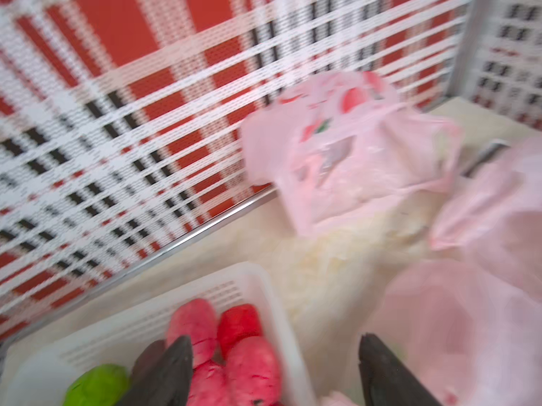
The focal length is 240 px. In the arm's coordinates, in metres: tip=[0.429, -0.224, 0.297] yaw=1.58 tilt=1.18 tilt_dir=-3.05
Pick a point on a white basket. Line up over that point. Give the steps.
White basket: pixel (262, 276)
Where the gripper would land: (314, 396)
Offset right in the image ≈ -0.053 m
Offset up in the image ≈ 0.122 m
Image right, in the arm's axes = (cos(yaw), sin(yaw)) = (cos(1.58), sin(1.58)) = (-0.009, 1.000)
Image up, in the arm's axes = (-sin(yaw), cos(yaw)) = (-1.000, -0.009)
Move = offset right * image right + offset up * image up = -0.053 * (-0.009, 1.000) + 0.122 * (-1.000, -0.009) = (-0.122, -0.054) m
Goal = tip + move = (0.429, -0.224) + (-0.122, -0.054) = (0.307, -0.278) m
Distance to move = sqrt((-0.122)^2 + (-0.054)^2) = 0.133 m
Lined up before the move (within 0.02 m)? 0.133 >= 0.02, so no
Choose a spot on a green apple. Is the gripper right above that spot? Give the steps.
Green apple: pixel (93, 390)
Where the gripper would land: (314, 396)
Offset right in the image ≈ -0.238 m
Offset up in the image ≈ 0.009 m
Image right, in the arm's axes = (cos(yaw), sin(yaw)) = (cos(1.58), sin(1.58)) = (-0.009, 1.000)
Image up, in the arm's axes = (-sin(yaw), cos(yaw)) = (-1.000, -0.009)
Move = offset right * image right + offset up * image up = -0.238 * (-0.009, 1.000) + 0.009 * (-1.000, -0.009) = (-0.007, -0.238) m
Goal = tip + move = (0.429, -0.224) + (-0.007, -0.238) = (0.422, -0.462) m
Distance to move = sqrt((-0.007)^2 + (-0.238)^2) = 0.238 m
Lined up (within 0.02 m)? 0.238 >= 0.02, so no
